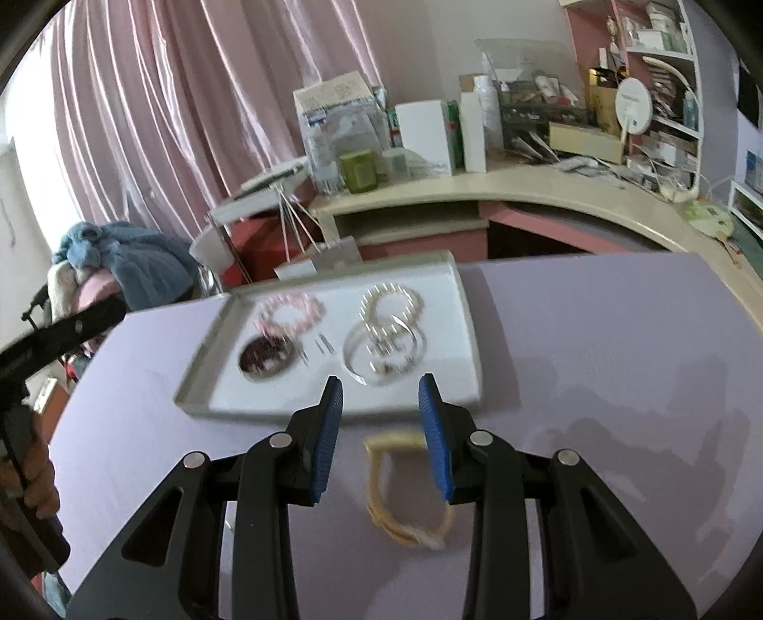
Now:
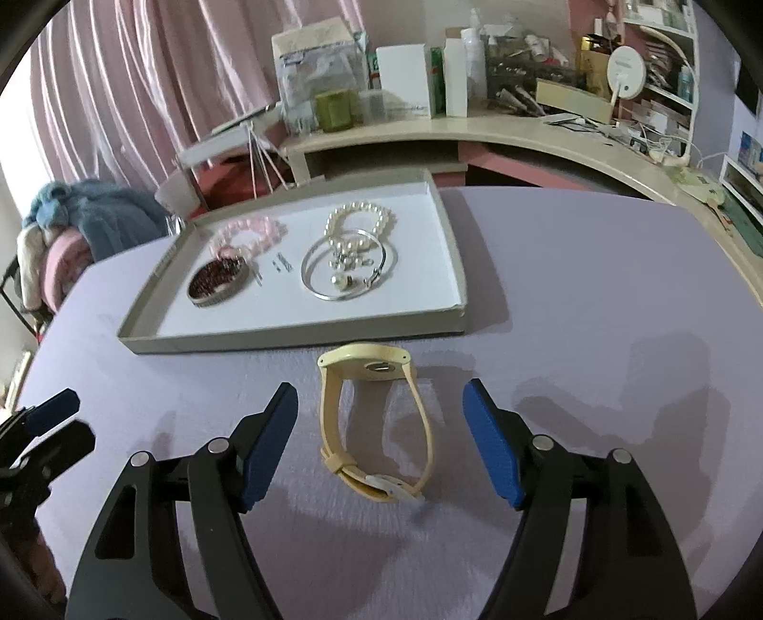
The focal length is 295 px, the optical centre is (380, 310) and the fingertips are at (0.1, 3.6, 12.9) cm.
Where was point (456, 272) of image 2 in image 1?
[474, 359]
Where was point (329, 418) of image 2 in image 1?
[373, 486]
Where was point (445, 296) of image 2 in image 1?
[466, 381]
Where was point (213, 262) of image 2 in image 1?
[261, 339]
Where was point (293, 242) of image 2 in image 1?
[332, 322]
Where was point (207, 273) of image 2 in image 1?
[255, 348]
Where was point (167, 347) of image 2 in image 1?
[221, 414]
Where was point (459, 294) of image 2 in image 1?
[477, 381]
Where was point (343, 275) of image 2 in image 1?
[379, 362]
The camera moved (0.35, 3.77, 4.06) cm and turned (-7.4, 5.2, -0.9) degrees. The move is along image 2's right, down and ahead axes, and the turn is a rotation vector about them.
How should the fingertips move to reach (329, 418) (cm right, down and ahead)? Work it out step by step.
In image 1: (373, 486)
Lens distortion: too large to triangulate
Depth by eye ≈ 13.5 cm
Right of the camera ≈ -2.5 cm
Down from the camera ≈ 5.3 cm
Offset = (right, down, depth) - fingertips = (-2.5, 5.3, 13.5) - (0.1, 3.6, 12.9) = (-2.6, 1.7, 0.6) cm
Would the fingertips close on that exact spot? maybe
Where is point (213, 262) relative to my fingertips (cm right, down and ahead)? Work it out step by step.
In image 1: (261, 339)
Lens distortion: too large to triangulate
Depth by eye ≈ 25.7 cm
Right of the camera ≈ -16.6 cm
Down from the camera ≈ -4.8 cm
Offset = (right, down, depth) - fingertips = (-16.6, -4.8, 25.7) - (0.1, 3.6, 12.9) = (-16.7, -8.4, 12.8) cm
Would the fingertips close on that exact spot? no
